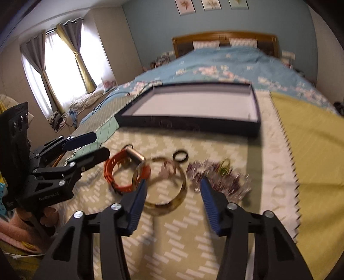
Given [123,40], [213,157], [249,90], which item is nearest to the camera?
[213,157]

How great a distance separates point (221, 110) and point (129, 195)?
233mm

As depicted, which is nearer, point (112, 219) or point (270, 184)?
point (112, 219)

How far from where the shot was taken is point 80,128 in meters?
0.385

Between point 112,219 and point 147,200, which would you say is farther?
point 147,200

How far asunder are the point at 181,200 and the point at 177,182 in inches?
0.98

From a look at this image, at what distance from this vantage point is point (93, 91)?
2015mm

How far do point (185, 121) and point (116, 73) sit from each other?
2582 mm

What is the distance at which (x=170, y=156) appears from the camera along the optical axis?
192mm

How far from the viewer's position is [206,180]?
0.112m

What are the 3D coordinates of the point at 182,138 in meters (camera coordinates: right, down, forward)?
(0.015, -0.018, 0.216)

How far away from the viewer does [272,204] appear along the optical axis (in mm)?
101

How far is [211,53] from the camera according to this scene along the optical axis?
55.65 inches

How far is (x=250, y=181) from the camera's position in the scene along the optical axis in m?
0.130

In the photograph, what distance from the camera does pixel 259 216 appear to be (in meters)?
0.065

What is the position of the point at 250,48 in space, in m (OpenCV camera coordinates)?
(1.044, -1.353, 1.165)

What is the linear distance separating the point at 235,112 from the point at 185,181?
17.5 centimetres
